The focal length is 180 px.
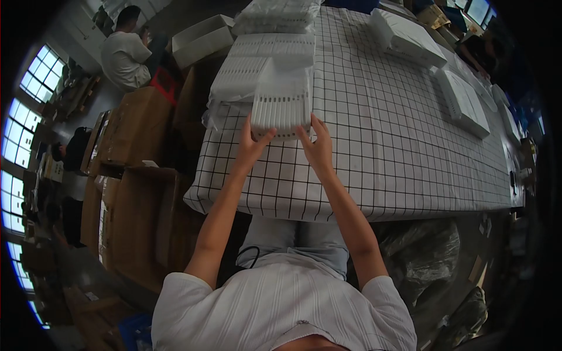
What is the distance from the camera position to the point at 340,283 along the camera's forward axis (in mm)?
280

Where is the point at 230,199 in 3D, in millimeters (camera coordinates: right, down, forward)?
(-104, 42, 400)

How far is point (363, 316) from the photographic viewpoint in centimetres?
17.9

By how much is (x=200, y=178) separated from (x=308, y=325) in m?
0.466

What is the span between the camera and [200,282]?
24.7cm

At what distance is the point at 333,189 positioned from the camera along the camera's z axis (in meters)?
0.359

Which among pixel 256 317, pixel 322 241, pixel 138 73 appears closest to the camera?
pixel 256 317

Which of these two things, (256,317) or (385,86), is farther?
(385,86)

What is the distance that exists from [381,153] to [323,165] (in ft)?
0.810

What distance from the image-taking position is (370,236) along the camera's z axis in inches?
13.31

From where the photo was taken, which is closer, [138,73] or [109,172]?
[109,172]

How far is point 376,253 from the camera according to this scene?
32.8 centimetres

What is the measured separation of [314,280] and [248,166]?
0.912ft

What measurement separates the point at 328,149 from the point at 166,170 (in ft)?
2.073

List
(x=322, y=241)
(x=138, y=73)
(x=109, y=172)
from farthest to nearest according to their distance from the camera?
(x=138, y=73) > (x=109, y=172) > (x=322, y=241)

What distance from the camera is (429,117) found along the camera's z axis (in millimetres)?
473

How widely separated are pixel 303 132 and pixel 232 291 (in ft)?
1.104

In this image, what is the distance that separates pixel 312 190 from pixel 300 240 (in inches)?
7.72

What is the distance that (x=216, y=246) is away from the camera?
1.199 feet

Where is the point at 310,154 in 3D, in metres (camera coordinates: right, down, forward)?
(0.072, -0.054, 0.367)

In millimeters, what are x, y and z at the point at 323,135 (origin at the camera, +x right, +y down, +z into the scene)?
(101, -97, 365)

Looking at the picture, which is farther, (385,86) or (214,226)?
(385,86)

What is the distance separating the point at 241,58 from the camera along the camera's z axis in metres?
0.501
